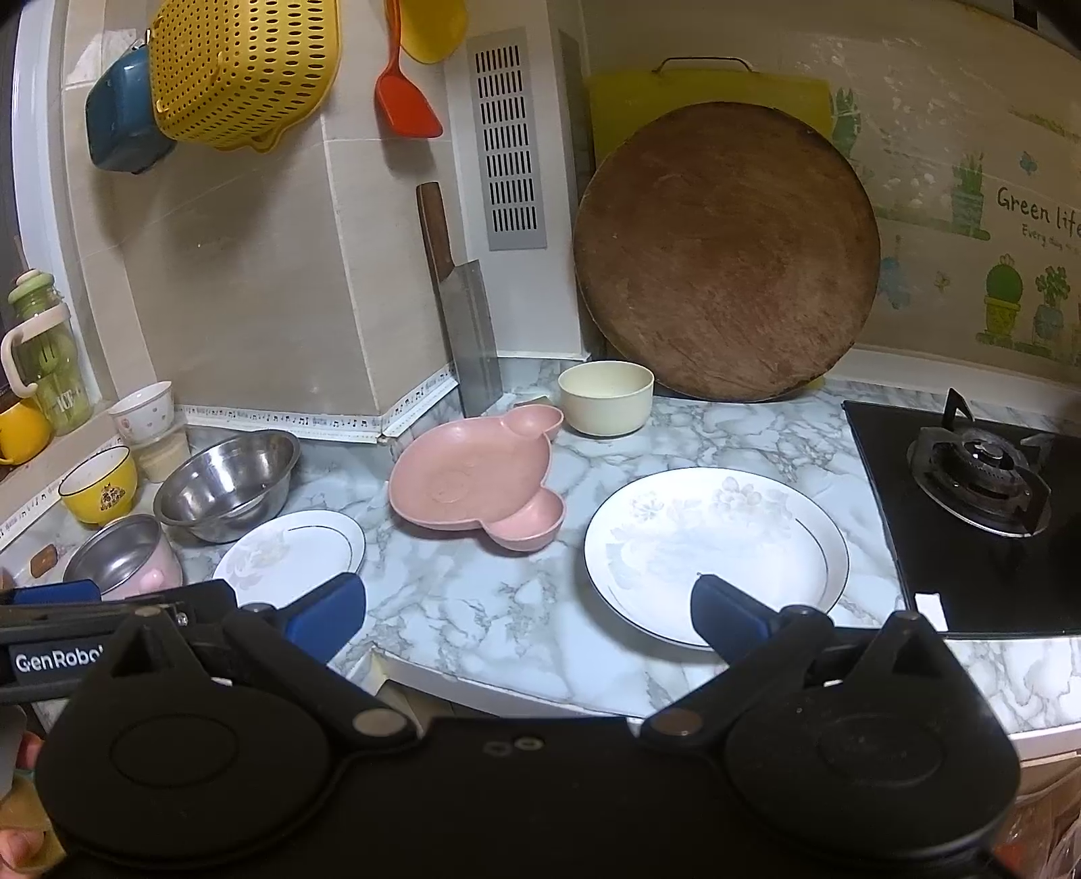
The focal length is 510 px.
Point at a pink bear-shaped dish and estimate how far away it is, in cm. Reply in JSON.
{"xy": [473, 477], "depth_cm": 50.5}
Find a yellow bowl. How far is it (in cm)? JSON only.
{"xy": [100, 484], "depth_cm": 45.1}
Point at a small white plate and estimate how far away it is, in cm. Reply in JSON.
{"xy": [291, 552], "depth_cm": 42.2}
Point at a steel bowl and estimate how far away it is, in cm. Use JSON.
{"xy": [228, 477], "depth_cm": 52.2}
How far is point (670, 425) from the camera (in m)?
0.57
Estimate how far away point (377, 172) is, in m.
0.42
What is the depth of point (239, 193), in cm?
40.4
